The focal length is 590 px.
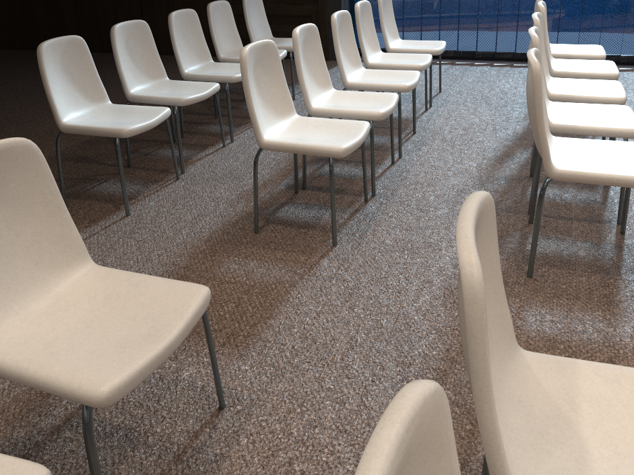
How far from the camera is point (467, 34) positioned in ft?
20.3

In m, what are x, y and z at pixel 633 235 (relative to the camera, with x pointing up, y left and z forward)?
(0.01, -1.48, 2.77)

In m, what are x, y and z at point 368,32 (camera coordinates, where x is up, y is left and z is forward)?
(1.59, -0.40, 4.42)

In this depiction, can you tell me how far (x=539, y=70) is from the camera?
218 cm

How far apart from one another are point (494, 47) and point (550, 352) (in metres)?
4.89

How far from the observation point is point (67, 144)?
4291mm

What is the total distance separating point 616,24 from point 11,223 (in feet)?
19.6

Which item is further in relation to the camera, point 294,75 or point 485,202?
point 294,75

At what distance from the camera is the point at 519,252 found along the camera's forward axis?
2683 millimetres

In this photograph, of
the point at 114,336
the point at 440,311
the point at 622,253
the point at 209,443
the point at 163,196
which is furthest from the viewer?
the point at 163,196

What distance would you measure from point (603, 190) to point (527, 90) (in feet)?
3.99

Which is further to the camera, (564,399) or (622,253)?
(622,253)

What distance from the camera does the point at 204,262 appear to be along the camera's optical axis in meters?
2.73

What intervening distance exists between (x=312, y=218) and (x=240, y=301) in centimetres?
76

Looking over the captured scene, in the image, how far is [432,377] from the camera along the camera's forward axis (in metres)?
2.02

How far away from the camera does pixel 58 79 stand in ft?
10.3

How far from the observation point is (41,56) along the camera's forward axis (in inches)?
118

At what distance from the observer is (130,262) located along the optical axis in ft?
9.04

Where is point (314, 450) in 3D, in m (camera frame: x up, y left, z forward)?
(-0.60, 0.01, 1.78)

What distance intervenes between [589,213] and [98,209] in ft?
8.51

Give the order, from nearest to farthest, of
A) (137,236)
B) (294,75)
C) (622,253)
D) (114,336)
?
1. (114,336)
2. (622,253)
3. (137,236)
4. (294,75)

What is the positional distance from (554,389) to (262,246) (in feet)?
5.70

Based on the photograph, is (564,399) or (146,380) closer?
(564,399)
